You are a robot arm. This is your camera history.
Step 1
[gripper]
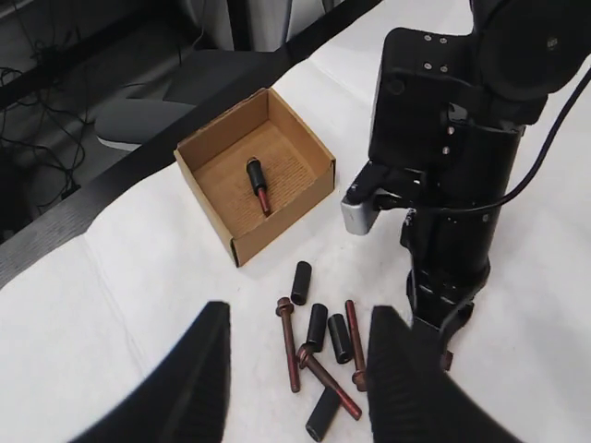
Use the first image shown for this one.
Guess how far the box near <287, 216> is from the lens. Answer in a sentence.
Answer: The box near <287, 216> sits about 461 millimeters away.
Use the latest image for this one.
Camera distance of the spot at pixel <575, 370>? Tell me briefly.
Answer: Close to 354 millimeters.
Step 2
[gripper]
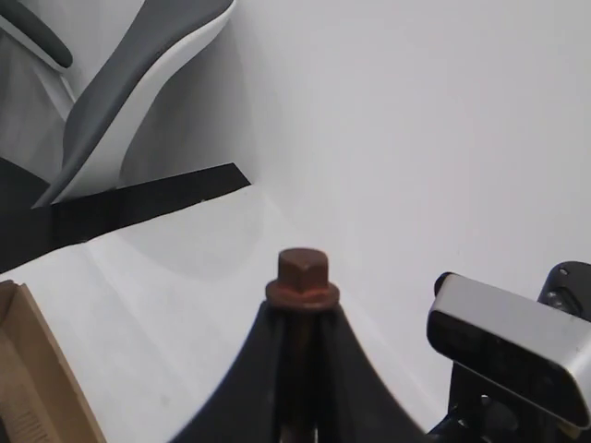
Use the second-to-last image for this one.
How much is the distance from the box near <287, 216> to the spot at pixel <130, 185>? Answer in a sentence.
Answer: I get 208 millimeters.
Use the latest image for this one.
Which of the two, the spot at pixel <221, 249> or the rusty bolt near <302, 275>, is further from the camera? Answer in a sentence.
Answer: The more distant is the spot at pixel <221, 249>.
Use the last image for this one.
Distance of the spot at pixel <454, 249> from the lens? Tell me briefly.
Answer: Roughly 523 millimeters.
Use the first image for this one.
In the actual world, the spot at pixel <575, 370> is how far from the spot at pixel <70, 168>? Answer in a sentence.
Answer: They're about 1517 millimeters apart.
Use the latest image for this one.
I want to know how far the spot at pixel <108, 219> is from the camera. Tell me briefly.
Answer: About 495 millimeters.
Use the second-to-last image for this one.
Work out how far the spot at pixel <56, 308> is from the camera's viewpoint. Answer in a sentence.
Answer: It's roughly 450 millimeters from the lens.
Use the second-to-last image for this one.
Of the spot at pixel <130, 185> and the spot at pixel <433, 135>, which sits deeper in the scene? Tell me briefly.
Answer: Looks like the spot at pixel <130, 185>.
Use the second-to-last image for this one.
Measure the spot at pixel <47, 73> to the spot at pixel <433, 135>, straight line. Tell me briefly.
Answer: Roughly 1873 millimeters in a straight line.
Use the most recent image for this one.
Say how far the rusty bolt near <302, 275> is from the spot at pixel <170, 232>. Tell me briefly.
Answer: Somewhere around 459 millimeters.
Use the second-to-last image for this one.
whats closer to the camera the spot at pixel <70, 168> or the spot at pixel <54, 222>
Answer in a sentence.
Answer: The spot at pixel <54, 222> sits closer.
